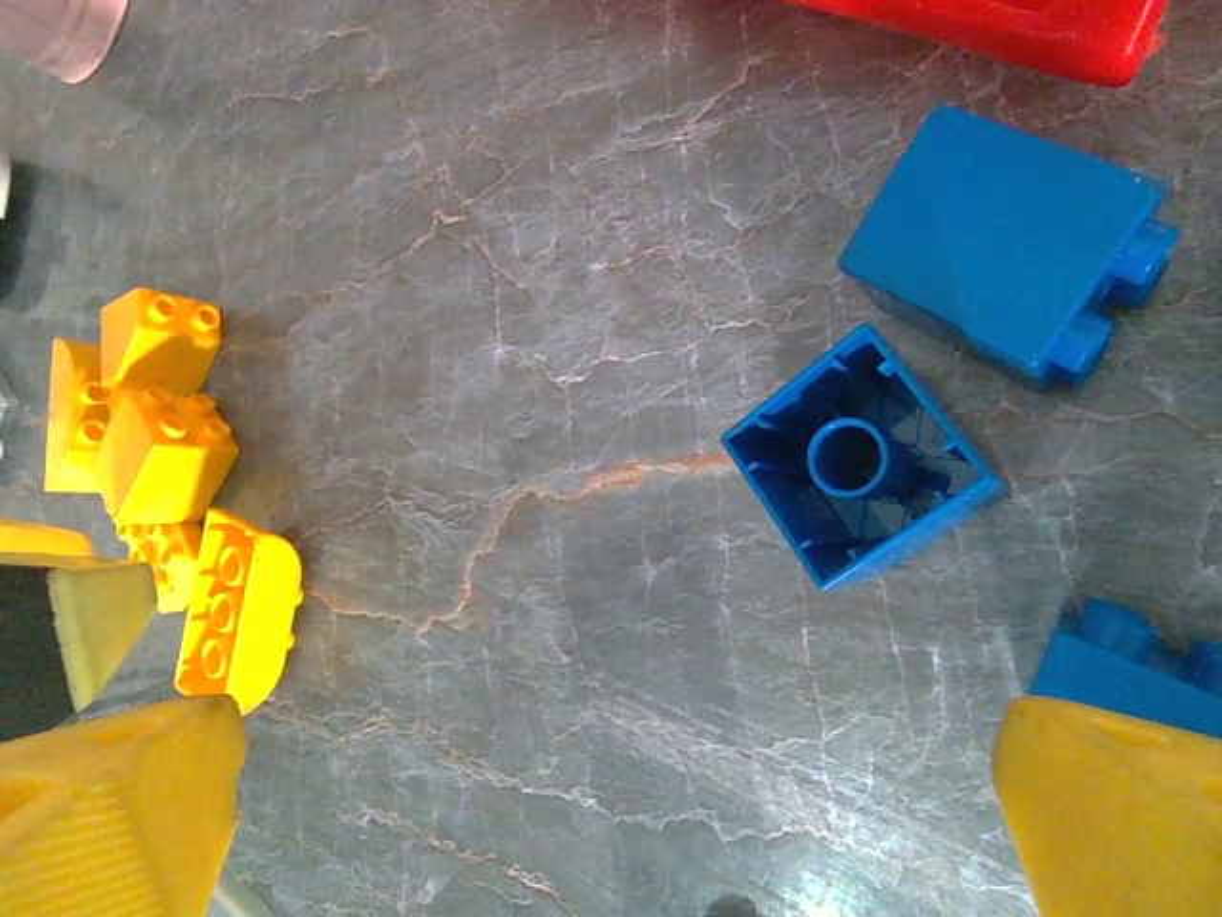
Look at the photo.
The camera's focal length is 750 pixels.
The longest side of the blue lego at (1003, 237) is approximately 5 centimeters.
From the image, the width of the blue lego at (1003, 237) is estimated at 3 centimeters.
The yellow brick at (159, 335) appears at a camera distance of 28 centimeters.
